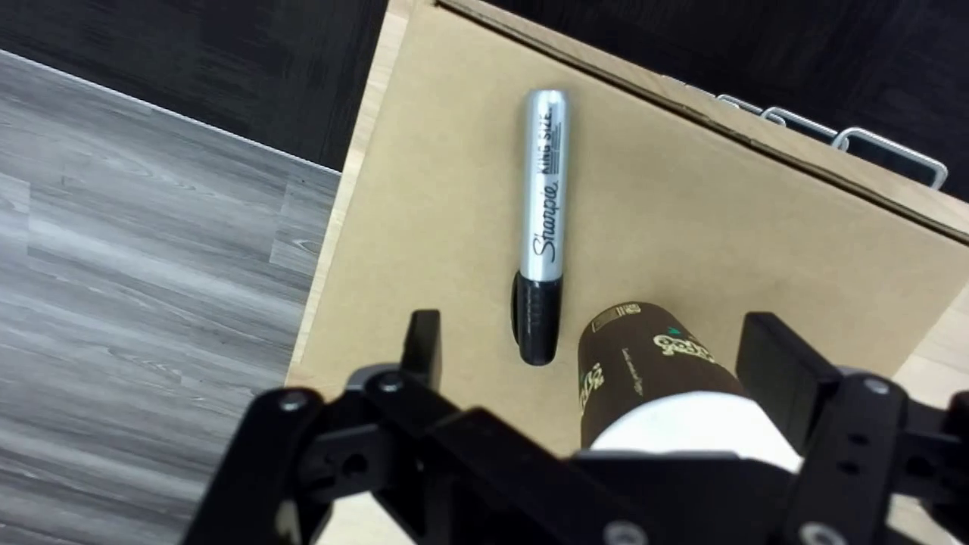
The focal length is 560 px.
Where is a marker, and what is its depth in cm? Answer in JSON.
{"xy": [536, 290], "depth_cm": 27.7}
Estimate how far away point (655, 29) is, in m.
1.116
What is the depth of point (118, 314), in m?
1.347
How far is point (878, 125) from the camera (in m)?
1.195
